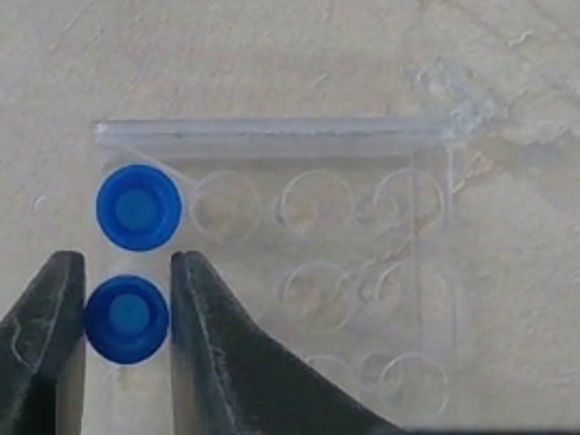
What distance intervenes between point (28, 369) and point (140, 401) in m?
0.131

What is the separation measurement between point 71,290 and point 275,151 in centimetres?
11.3

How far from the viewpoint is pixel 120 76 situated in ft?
0.727

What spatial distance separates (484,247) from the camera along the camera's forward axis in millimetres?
235

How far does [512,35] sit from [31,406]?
0.184m

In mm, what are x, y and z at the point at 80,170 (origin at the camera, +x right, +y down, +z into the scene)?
(-51, -11, 219)

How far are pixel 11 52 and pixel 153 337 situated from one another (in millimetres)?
110

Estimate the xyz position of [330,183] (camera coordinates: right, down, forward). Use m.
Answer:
(0.009, -0.008, 0.229)

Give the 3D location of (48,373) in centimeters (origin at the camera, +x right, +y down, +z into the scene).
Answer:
(-2.4, 1.6, 9.2)

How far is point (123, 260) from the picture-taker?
220mm

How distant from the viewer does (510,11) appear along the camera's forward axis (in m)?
0.238

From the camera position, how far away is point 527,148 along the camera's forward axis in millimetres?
238

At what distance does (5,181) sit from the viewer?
21.6cm

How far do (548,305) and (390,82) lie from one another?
66 mm

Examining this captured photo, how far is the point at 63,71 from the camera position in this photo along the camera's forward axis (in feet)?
0.719

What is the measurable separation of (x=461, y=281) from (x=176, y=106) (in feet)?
0.264

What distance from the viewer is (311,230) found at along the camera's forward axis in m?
0.228

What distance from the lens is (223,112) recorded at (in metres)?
0.226
